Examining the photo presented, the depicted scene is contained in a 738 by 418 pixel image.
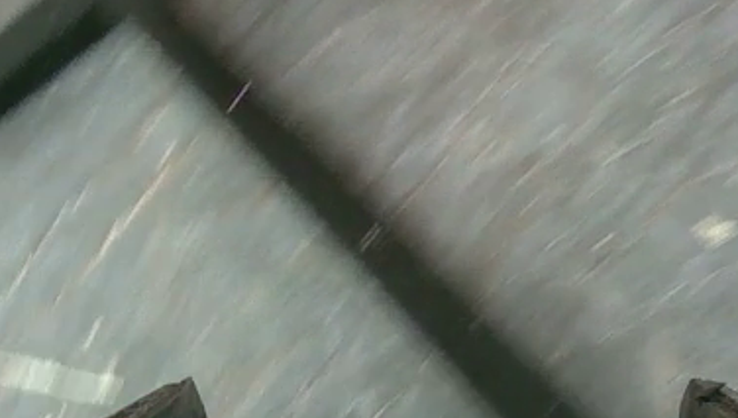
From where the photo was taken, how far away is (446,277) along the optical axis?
274 mm

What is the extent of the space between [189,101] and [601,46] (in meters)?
0.151

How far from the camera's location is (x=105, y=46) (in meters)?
0.347

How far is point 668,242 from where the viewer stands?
262 millimetres

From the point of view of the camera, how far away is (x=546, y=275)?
10.50 inches

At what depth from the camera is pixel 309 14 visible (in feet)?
1.089

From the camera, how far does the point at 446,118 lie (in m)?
0.300

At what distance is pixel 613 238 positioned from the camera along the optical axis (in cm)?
26.7

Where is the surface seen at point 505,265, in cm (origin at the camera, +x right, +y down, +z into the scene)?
(4.4, 1.9, 27.2)

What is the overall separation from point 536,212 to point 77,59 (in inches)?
7.46

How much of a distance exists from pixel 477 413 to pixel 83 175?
0.171m

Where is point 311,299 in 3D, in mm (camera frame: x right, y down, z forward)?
(-19, 30, 282)

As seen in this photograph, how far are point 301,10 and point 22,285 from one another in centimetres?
14.2

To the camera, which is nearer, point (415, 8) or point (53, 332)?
point (53, 332)

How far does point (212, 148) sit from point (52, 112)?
0.069 meters

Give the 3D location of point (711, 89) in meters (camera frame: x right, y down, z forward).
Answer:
(0.115, -0.040, 0.281)

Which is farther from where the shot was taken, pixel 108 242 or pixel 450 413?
pixel 108 242

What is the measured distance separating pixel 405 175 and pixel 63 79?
0.144m

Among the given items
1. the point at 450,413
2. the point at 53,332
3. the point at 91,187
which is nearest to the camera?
the point at 450,413

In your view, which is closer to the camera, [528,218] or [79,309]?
[528,218]

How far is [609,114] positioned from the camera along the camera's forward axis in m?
0.286

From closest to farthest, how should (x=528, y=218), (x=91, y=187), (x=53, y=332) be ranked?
(x=528, y=218) < (x=53, y=332) < (x=91, y=187)

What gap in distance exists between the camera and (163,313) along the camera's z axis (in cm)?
29.3
